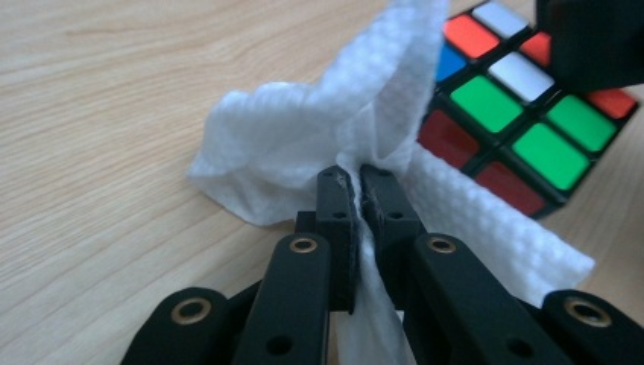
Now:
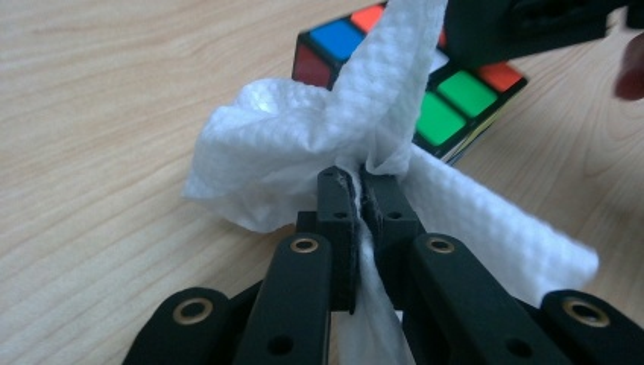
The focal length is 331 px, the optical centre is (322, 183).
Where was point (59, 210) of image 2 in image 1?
[98, 237]
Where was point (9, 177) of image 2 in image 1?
[44, 197]
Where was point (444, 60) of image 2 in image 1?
[549, 82]
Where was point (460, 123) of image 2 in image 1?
[582, 161]
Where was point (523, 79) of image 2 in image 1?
[636, 104]
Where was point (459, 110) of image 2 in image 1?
[577, 144]
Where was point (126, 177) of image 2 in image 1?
[169, 199]
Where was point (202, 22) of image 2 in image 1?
[243, 23]
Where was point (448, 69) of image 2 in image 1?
[555, 93]
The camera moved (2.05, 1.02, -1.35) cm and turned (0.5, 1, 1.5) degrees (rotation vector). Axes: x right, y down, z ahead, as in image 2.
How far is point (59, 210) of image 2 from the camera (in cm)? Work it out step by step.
Match in image 1: (98, 237)
Lens distortion: small
With the camera's turn undone = (98, 237) rotated by (-0.5, -1, -1.5) degrees = (91, 247)
Shift in y = 247 − 210 = 37 px
Pixels from centre = 247 − 183 = 64 px
Depth = (focal length × move down − pixels from centre × move ahead) ÷ shift = (331 × 1.02 − 64 × (-1.35)) ÷ 37 = (337.62 − (-86.4)) ÷ 37 = 424.02 ÷ 37 = 11.5 cm
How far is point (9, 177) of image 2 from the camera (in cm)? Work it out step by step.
Match in image 1: (44, 197)
Lens distortion: small
With the camera's turn undone = (44, 197) rotated by (-0.5, -1, -1.5) degrees = (34, 208)
Shift in y = 208 − 177 = 31 px
Pixels from centre = 208 − 183 = 25 px
Depth = (focal length × move down − pixels from centre × move ahead) ÷ shift = (331 × 1.02 − 25 × (-1.35)) ÷ 31 = (337.62 − (-33.75)) ÷ 31 = 371.37 ÷ 31 = 12.0 cm
